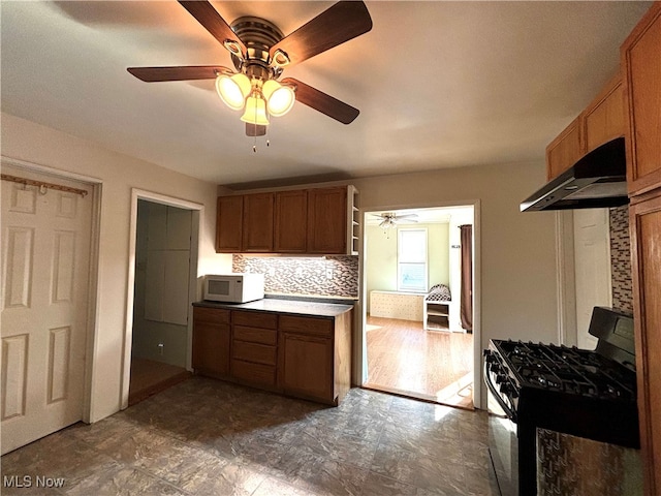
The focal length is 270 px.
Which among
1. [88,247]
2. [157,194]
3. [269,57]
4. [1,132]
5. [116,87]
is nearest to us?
[269,57]

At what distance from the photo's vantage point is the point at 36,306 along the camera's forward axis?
2.06m

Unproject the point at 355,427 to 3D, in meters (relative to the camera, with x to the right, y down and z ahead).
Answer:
(0.22, 1.54, 2.29)

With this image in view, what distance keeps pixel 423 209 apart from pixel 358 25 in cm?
237

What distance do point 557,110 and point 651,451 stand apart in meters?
1.79

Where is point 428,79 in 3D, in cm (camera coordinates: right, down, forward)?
(52, -89, 141)

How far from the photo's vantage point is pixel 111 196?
2.44 meters

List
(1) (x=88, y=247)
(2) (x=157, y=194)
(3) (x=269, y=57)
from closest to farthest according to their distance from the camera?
(3) (x=269, y=57) < (1) (x=88, y=247) < (2) (x=157, y=194)

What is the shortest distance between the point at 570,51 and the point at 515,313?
2.14 meters

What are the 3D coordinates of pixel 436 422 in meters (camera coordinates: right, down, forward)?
(0.95, 1.56, 2.38)

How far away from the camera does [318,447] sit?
202 cm

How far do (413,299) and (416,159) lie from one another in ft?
14.3

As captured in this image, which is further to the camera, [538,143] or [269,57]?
[538,143]

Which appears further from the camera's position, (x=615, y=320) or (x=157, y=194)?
(x=157, y=194)

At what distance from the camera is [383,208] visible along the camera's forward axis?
122 inches

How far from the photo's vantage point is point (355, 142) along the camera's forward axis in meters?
2.22

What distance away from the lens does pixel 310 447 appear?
2.02 m

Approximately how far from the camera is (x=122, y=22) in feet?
3.60

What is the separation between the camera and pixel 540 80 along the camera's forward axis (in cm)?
141

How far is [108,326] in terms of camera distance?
7.95ft

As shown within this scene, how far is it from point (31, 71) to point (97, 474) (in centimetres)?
242

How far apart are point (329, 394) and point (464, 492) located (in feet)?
4.05

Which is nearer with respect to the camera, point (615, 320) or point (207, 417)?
point (615, 320)
